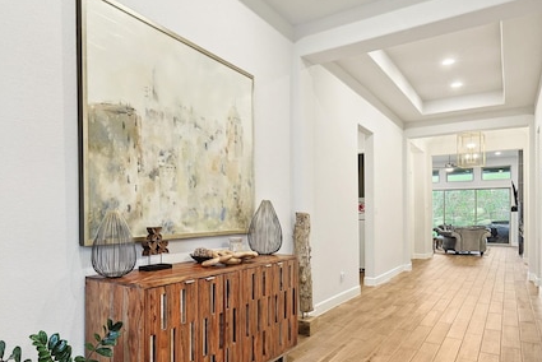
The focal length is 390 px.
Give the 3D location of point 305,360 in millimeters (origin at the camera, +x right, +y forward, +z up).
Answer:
(246, 2814, -1313)

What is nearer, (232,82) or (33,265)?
(33,265)

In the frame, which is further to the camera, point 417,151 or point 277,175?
point 417,151

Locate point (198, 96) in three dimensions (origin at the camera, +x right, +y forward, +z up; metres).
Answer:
(-0.47, 2.51, 0.54)

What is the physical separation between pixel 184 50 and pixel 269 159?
1236mm

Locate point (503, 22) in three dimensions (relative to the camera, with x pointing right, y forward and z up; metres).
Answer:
(2.04, 3.96, 1.40)

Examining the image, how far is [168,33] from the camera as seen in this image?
229 centimetres

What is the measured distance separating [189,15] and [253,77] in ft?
2.46

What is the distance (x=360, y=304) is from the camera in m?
4.61

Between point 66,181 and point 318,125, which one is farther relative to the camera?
point 318,125

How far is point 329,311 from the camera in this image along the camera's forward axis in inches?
165

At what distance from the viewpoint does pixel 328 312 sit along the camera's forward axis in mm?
4147

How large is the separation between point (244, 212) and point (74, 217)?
4.57 feet

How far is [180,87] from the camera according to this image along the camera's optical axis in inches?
93.1

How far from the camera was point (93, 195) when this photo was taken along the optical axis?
5.74 ft

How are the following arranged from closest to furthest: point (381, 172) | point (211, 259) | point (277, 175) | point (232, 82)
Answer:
point (211, 259)
point (232, 82)
point (277, 175)
point (381, 172)

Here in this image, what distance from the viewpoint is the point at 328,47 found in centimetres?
366

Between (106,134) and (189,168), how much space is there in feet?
2.09

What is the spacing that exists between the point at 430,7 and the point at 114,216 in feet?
9.31

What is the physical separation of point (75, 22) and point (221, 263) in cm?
143

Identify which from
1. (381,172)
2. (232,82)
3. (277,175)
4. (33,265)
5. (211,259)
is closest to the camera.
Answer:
(33,265)

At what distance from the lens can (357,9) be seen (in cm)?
353

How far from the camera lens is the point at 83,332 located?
1.70 m
